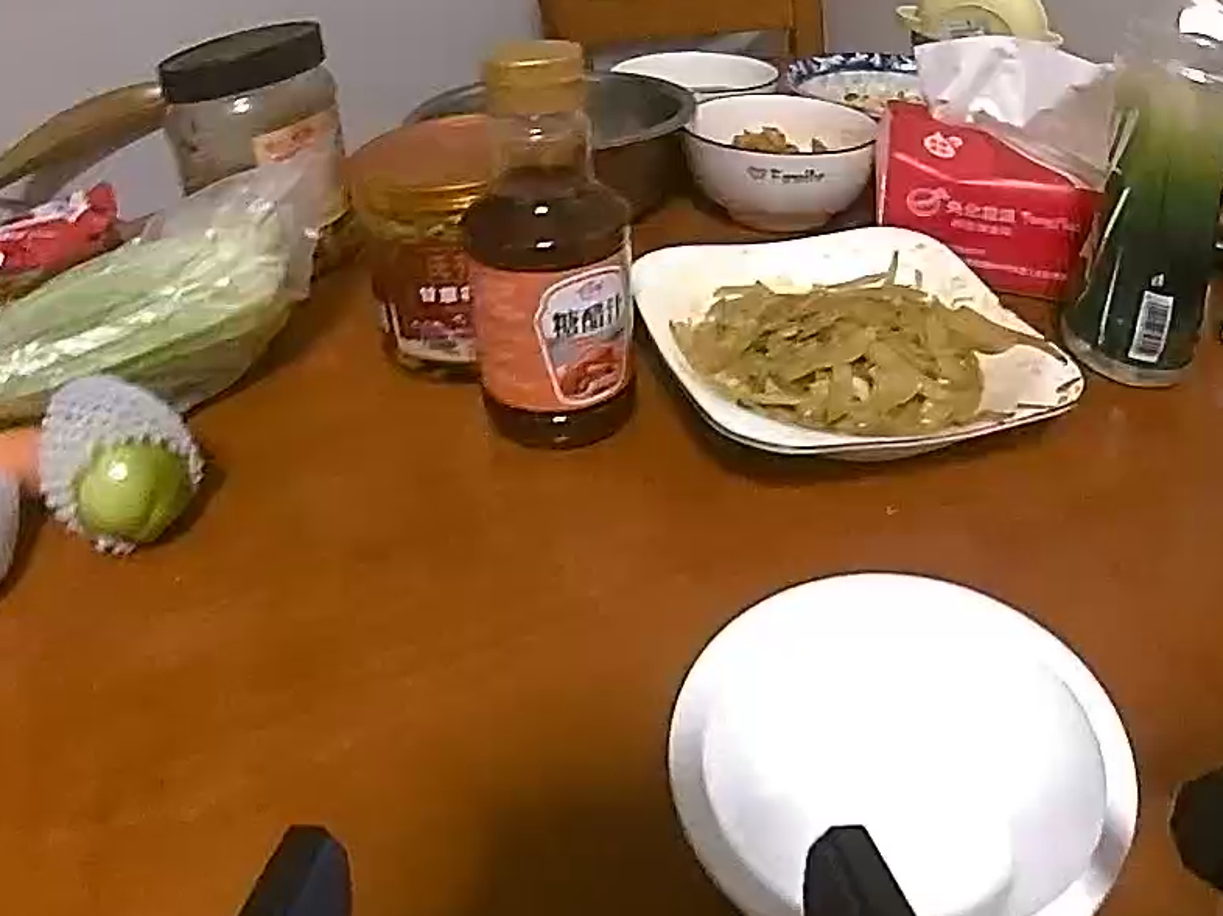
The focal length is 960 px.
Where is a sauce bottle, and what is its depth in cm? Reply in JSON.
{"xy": [546, 238], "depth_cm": 31.0}
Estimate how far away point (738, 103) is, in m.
0.52
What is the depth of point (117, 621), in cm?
31.9
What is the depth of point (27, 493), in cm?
34.9
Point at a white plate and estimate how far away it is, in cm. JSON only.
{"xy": [1030, 384], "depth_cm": 34.1}
